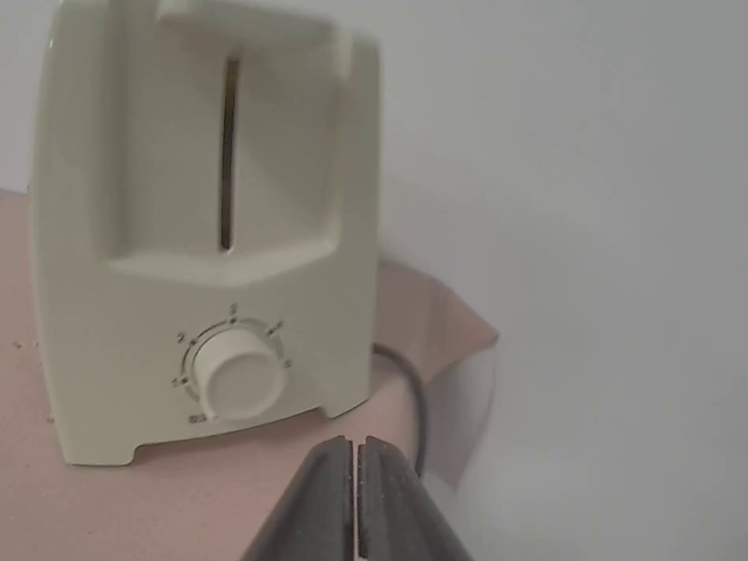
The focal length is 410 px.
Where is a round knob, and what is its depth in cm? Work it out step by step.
Pixel: (236, 369)
Edges: (196, 386), (281, 361)
Span in the image = √((281 - 196)² + (386 - 361)²) = 89 px
True span ≈ 2.9 cm
Distance from the camera = focal length × true span / span in the image = 410 × 2.9 / 89 = 13.4 cm
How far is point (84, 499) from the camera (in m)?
0.11
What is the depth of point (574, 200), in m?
0.32
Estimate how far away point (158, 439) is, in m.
0.13
